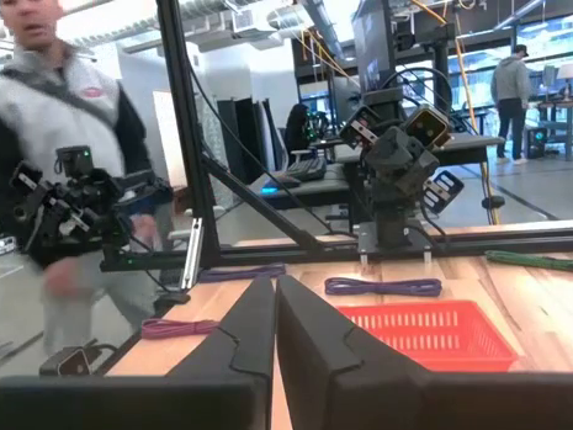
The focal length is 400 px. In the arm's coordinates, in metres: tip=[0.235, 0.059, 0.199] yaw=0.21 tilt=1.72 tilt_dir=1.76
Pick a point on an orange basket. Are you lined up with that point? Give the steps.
Orange basket: pixel (444, 333)
Spot straight below the gripper: below the image
Gap right in the image ≈ 0.190 m
Gap up in the image ≈ 0.291 m
Image right, in the arm's axes = (cos(yaw), sin(yaw)) = (cos(0.21), sin(0.21)) = (0.978, 0.208)
Image up, in the arm's axes = (-sin(yaw), cos(yaw)) = (-0.208, 0.978)
Move = gap right · image right + gap up · image up = 0.190 · (0.978, 0.208) + 0.291 · (-0.208, 0.978) = (0.125, 0.324) m
Target = tip + move = (0.235, 0.059) + (0.125, 0.324) = (0.360, 0.383) m
Length of the move = √(0.125² + 0.324²) = 0.347 m
Lined up (within 0.02 m)? 0.347 ≥ 0.02, so no
